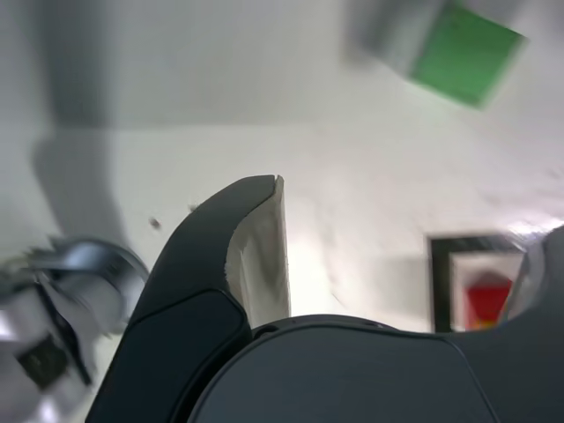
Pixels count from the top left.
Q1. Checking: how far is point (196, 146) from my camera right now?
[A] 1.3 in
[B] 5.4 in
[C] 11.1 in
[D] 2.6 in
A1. C

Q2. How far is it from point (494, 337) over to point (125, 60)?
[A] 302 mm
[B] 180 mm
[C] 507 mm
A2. A

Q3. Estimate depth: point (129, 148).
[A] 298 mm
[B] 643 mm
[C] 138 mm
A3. A

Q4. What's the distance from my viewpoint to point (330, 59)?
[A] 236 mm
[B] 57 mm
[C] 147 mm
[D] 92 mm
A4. A

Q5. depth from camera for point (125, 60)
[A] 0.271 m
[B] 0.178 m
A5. A

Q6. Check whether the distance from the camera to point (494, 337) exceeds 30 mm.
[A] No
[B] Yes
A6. B

